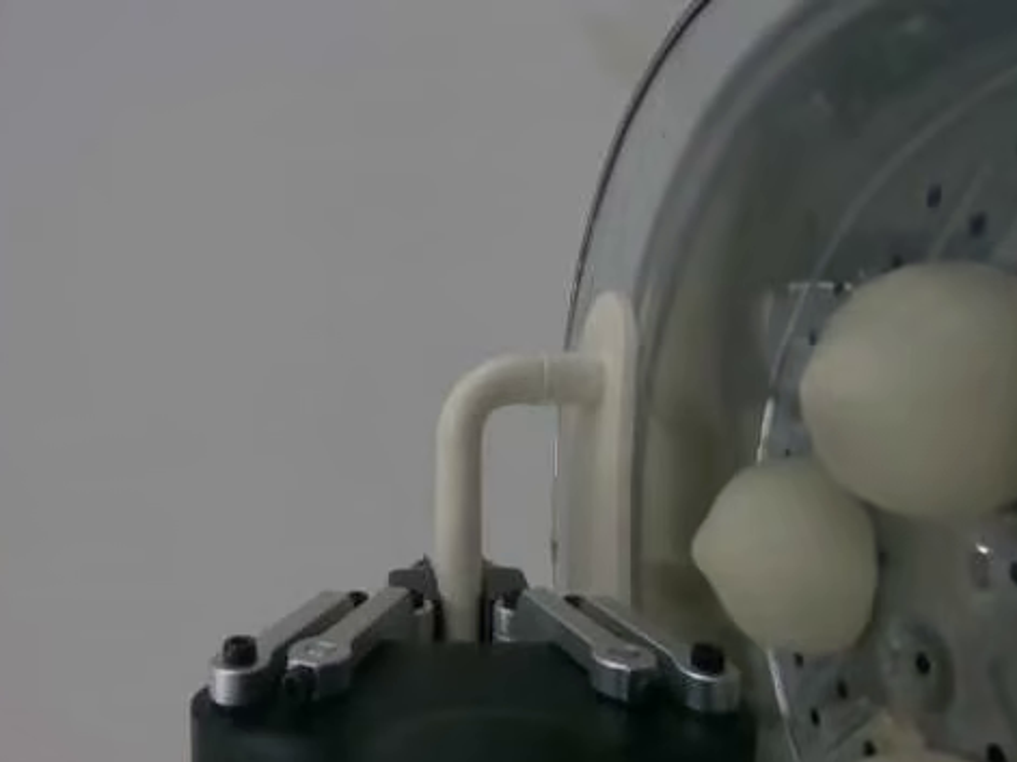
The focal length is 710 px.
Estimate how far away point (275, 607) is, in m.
0.542
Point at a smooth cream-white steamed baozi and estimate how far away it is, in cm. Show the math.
Location: (936, 389)
Opposite edges: (936, 262), (936, 521)
Size in the image = 521 − 262 = 259 px
True size ≈ 7.6 cm
Depth = focal length × true size / size in the image = 710 × 7.6 / 259 = 20.8 cm
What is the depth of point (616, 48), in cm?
56.5
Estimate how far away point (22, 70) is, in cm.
54.6
